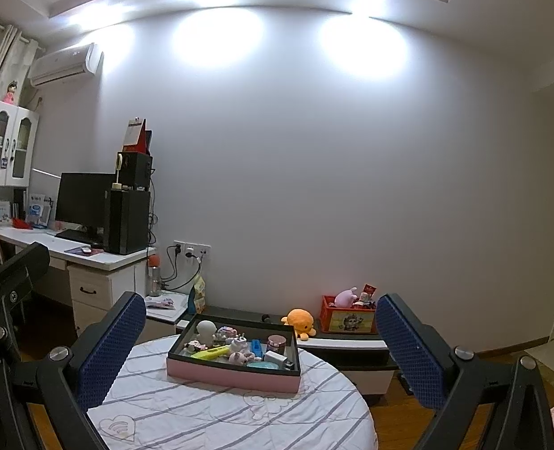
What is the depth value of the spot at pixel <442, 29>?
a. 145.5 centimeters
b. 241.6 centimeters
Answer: a.
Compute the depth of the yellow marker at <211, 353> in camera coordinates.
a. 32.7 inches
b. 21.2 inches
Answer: b.
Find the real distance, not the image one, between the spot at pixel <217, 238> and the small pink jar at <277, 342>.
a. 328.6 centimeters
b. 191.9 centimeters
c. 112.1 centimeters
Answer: c.
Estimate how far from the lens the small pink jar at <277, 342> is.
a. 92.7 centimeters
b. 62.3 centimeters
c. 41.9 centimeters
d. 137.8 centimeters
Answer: b.
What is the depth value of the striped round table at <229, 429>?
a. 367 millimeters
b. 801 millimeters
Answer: a.
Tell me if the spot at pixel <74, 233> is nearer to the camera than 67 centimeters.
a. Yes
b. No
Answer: b.
